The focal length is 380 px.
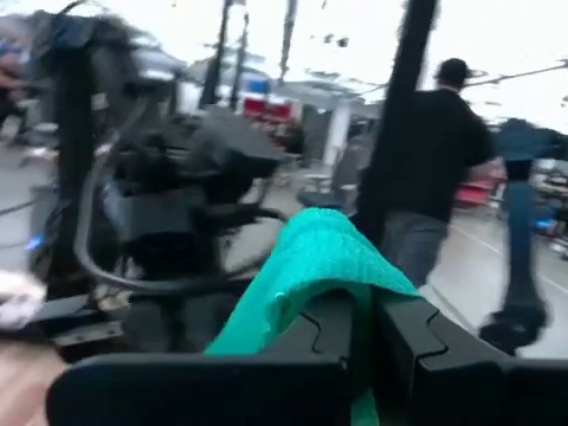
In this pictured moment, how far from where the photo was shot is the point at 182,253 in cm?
26.7

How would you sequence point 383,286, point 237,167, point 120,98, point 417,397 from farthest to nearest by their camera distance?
point 120,98, point 237,167, point 383,286, point 417,397

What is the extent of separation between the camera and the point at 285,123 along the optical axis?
4.32 meters

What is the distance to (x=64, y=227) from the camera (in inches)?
18.43

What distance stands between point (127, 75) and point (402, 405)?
0.44 meters

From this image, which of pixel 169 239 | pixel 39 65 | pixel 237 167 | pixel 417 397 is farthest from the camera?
pixel 39 65

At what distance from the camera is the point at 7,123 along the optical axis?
13.948ft

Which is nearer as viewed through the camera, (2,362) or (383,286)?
(383,286)

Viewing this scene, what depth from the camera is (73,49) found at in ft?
1.45

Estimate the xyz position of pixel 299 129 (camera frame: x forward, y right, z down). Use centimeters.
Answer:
(431.2, 18.8, -93.5)

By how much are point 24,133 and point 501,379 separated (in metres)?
5.08

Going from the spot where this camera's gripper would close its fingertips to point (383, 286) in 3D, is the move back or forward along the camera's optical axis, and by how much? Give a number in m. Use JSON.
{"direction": "back", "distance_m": 0.024}

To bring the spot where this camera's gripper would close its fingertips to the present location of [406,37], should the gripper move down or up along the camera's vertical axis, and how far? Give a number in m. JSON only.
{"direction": "up", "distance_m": 0.222}

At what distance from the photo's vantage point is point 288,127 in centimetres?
432.5

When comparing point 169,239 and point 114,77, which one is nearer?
point 169,239

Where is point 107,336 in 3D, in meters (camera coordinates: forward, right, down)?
(0.285, -0.126, 0.088)

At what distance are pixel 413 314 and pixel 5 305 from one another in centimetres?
61.6

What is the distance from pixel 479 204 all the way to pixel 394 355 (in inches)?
240.38

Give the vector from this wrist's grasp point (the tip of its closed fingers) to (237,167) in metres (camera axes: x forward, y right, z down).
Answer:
(0.187, -0.055, -0.054)

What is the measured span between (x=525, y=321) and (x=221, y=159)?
0.48 meters

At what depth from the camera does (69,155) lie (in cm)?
46.7

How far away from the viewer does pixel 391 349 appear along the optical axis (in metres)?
0.07

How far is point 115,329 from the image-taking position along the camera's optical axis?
0.28 metres

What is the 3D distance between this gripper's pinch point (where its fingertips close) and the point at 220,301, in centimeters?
17.7

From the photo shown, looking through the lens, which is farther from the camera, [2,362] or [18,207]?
[18,207]

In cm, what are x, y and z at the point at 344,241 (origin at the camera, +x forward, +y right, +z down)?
(10.0, 1.6, 0.8)

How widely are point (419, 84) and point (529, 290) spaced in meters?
0.34
